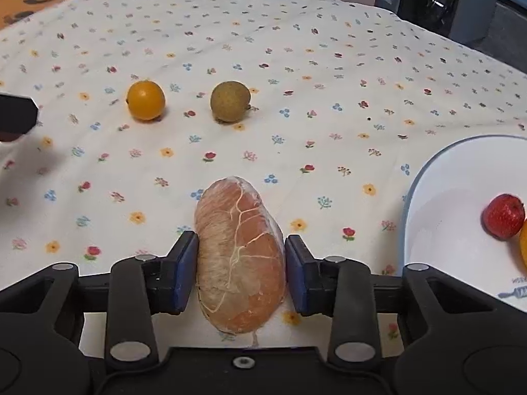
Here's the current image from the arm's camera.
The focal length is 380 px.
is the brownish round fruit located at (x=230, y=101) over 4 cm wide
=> No
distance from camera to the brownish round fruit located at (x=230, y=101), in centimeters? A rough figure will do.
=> 24 cm
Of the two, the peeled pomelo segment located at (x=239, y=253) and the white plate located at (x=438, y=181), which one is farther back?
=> The white plate
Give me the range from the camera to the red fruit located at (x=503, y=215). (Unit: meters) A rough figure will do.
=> 0.17 m
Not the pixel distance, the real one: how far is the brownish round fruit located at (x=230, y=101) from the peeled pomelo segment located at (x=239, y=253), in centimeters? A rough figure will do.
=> 13 cm
